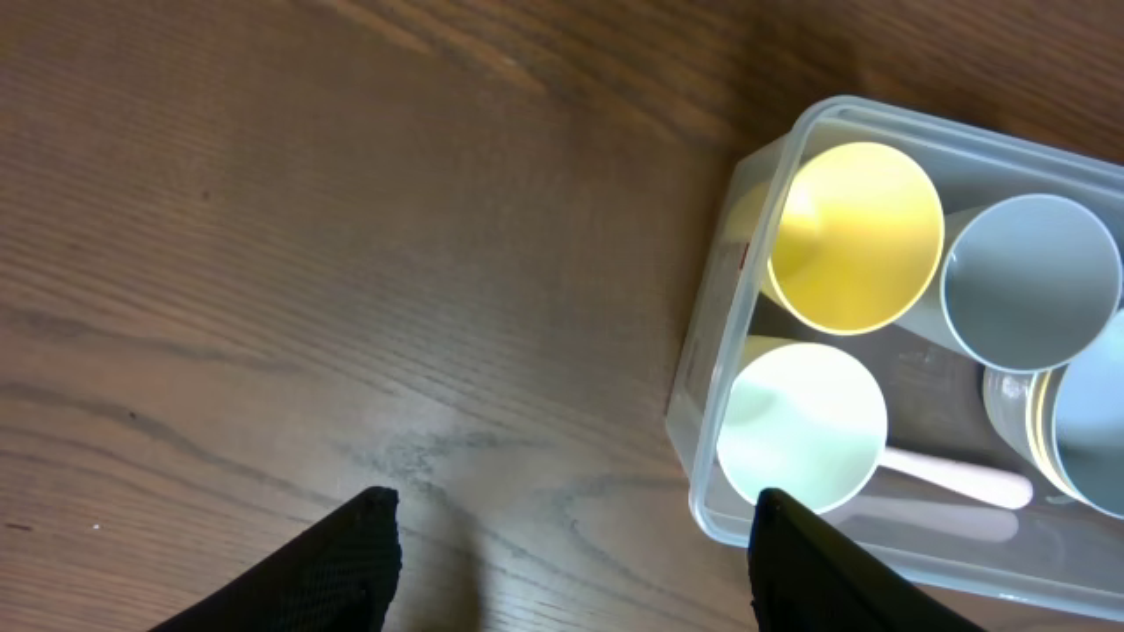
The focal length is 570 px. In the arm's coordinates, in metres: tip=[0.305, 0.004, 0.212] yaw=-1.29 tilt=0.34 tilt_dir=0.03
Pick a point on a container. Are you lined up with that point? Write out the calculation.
Container: pixel (1047, 567)
Spot straight below the gripper: (529, 326)
Gap right in the picture ≈ 0.268 m
Gap up in the picture ≈ -0.119 m
Picture right, in the arm's axes = (cos(yaw), sin(yaw)) = (cos(-1.29), sin(-1.29)) = (0.277, -0.961)
Picture up, in the arm's axes = (-sin(yaw), cos(yaw)) = (0.961, 0.277)
Move = gap right * picture right + gap up * picture up = 0.268 * (0.277, -0.961) + (-0.119) * (0.961, 0.277) = (-0.040, -0.291) m
Target = tip + move = (0.305, 0.004) + (-0.040, -0.291) = (0.265, -0.287) m
Length of the move = sqrt((-0.040)^2 + (-0.291)^2) = 0.294 m
Lined up (within 0.02 m)? 0.294 >= 0.02, so no
